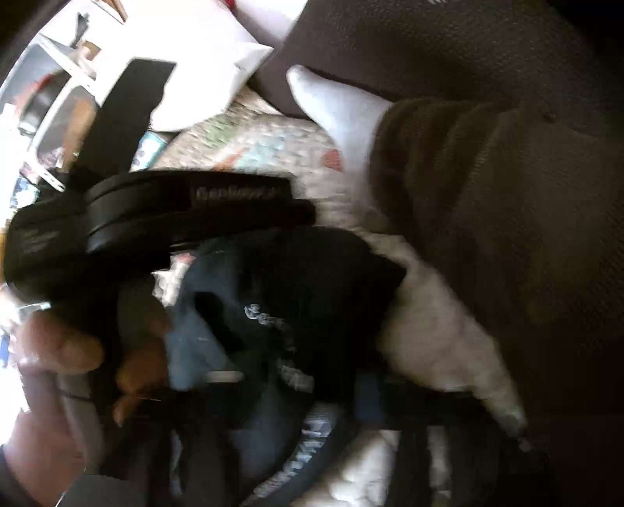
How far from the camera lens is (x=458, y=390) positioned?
0.260 ft

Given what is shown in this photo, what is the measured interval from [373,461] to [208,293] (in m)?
0.130

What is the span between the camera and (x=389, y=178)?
0.110 metres

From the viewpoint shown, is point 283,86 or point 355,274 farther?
point 283,86

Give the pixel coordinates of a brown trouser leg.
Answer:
(487,218)

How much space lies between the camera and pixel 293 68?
19.5 cm

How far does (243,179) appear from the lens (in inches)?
2.67

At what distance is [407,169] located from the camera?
0.321 feet

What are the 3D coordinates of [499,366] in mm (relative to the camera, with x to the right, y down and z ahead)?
(83, 43, 73)

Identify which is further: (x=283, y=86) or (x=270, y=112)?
(x=270, y=112)

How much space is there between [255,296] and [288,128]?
0.268 m

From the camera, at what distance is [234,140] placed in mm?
374

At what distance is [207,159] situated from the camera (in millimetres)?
417

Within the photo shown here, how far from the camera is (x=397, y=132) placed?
0.331ft

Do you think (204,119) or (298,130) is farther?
(204,119)

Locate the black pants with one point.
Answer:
(296, 296)

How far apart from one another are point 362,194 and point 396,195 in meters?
0.059

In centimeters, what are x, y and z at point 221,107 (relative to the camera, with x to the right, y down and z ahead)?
(-14.5, -26.7, 31.5)
